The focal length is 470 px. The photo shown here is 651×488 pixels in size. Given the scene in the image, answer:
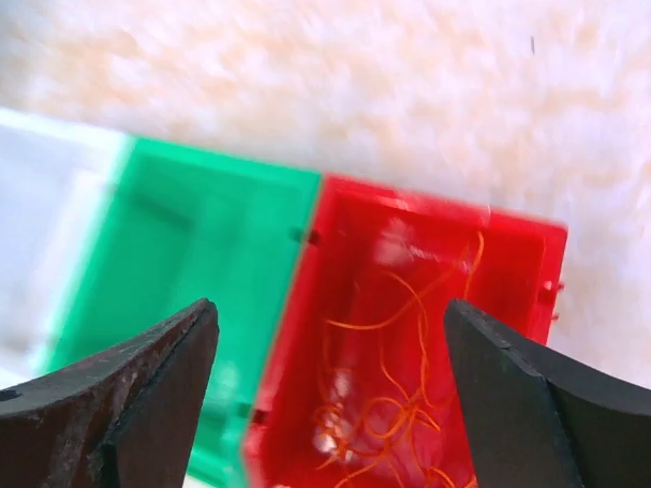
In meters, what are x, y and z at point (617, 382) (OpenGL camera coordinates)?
(0.053, -0.025, -0.081)

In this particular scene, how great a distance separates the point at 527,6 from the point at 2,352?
1.473ft

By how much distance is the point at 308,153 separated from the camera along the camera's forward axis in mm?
333

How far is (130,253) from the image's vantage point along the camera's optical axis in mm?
281

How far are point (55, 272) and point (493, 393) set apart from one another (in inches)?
13.89

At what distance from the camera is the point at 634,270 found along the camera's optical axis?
0.866 feet

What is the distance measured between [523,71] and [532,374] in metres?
0.283

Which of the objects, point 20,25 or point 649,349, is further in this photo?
point 20,25

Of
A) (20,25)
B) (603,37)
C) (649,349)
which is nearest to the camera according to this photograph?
(649,349)

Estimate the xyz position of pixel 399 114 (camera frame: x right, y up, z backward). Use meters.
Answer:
(0.052, 0.091, -0.324)

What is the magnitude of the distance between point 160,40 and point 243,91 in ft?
0.320

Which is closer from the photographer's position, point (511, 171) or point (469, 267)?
point (469, 267)

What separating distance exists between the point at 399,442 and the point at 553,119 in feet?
0.743

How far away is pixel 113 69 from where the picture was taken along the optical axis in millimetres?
396

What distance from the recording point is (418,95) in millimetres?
324

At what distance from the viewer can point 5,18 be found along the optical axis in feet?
1.450

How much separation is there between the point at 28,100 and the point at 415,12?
1.101 ft

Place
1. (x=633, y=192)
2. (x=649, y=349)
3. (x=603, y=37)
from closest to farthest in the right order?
(x=649, y=349) < (x=633, y=192) < (x=603, y=37)

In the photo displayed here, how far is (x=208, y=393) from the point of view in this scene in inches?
12.11

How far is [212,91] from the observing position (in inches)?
14.42

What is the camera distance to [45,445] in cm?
6.4

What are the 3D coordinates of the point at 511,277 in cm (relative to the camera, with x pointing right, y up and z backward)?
(9.7, -1.7, -23.9)

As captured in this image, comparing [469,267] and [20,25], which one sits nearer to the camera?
[469,267]
